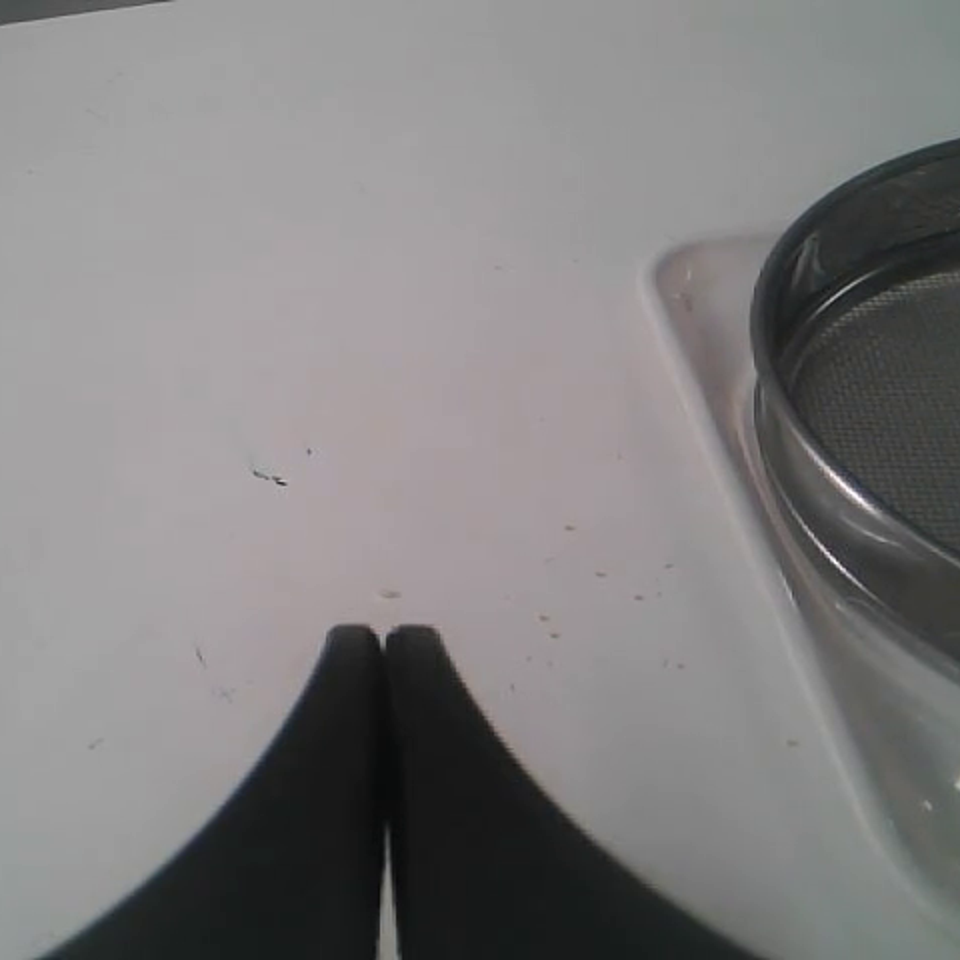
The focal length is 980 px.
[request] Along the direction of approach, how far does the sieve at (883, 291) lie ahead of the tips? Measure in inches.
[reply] 9 in ahead.
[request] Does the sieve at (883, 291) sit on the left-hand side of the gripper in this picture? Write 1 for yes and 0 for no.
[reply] 0
